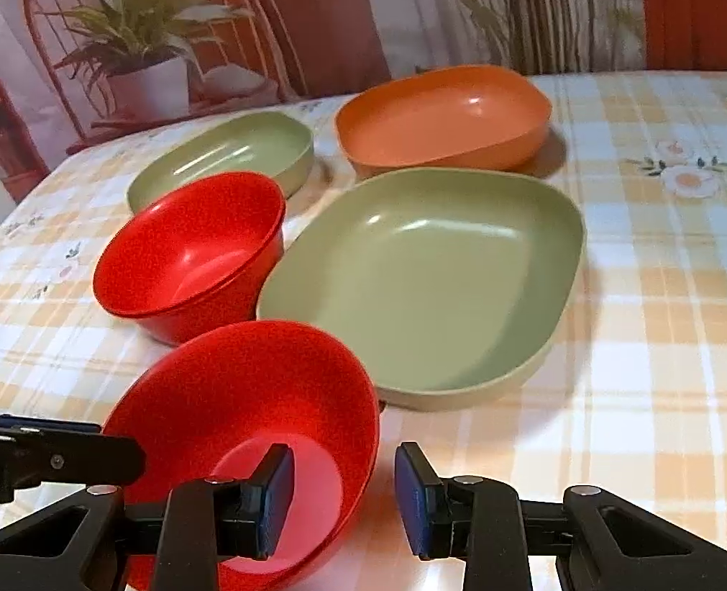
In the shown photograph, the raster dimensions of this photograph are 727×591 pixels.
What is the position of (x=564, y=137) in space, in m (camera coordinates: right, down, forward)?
(0.141, -0.112, 0.350)

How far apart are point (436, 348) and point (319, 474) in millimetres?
86

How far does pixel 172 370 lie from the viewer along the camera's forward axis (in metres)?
0.195

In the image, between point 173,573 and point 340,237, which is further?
point 340,237

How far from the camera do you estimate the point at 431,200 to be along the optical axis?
0.992 feet

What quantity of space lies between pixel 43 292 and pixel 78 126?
487 millimetres

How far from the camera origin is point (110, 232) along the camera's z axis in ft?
1.412

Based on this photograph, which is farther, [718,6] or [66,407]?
[718,6]

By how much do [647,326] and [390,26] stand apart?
17.45 inches

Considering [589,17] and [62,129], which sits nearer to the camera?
[589,17]

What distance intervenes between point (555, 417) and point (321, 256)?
150 mm

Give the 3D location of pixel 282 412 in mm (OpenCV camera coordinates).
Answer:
(-31, 45, 203)

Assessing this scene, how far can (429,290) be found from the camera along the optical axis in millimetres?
271

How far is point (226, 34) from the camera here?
58.1 cm

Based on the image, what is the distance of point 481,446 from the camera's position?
205mm

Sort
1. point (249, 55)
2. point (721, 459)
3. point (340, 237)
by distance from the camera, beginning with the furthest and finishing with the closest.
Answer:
point (249, 55) > point (340, 237) > point (721, 459)

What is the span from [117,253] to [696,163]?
1.210 feet

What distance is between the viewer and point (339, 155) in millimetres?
408

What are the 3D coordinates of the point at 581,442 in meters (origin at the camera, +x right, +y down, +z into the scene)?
(0.086, 0.056, 0.194)

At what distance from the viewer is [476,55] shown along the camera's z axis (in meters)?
0.525

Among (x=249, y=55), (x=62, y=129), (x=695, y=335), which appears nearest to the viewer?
(x=695, y=335)

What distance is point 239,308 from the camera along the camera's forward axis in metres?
0.260

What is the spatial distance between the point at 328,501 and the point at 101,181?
0.482 meters
